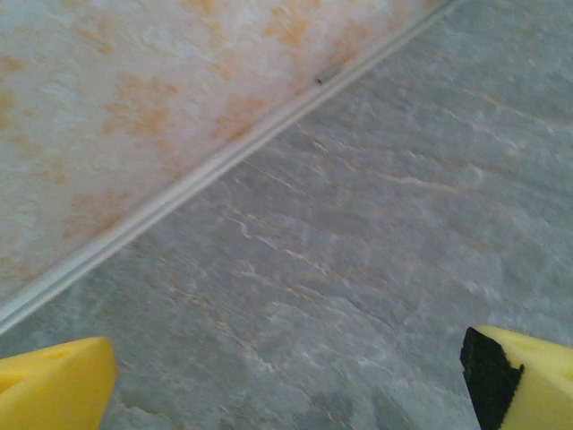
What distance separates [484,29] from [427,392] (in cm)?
30.0

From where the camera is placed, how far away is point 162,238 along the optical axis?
0.753 feet

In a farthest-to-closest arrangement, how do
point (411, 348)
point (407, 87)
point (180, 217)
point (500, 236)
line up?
point (407, 87) → point (180, 217) → point (500, 236) → point (411, 348)

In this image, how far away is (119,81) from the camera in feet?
0.730

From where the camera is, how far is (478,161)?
23.4 centimetres

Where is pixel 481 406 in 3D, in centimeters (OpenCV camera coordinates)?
(4.8, 4.6, 8.5)

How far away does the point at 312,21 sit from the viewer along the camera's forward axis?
30.0 cm

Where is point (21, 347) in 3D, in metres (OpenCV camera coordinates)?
(-0.151, 0.076, 0.202)

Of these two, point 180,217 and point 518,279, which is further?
point 180,217

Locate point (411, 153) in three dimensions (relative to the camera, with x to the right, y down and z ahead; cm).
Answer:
(8.9, -4.3, 24.3)

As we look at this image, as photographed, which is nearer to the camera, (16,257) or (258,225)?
(258,225)

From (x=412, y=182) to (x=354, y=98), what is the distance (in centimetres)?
8.7

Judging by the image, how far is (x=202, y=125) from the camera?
29.2 cm

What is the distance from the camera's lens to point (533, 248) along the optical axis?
200 mm

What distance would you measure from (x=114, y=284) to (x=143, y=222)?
47 millimetres

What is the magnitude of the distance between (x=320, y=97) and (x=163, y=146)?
0.133 meters

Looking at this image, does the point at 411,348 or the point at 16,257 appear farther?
the point at 16,257

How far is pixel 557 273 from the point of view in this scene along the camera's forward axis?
0.192 meters

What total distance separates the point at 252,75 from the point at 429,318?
227 mm

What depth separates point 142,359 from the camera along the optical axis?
0.191 m

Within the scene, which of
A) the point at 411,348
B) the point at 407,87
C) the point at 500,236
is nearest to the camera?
the point at 411,348

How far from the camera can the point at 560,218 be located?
208mm

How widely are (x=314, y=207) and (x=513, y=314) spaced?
125mm
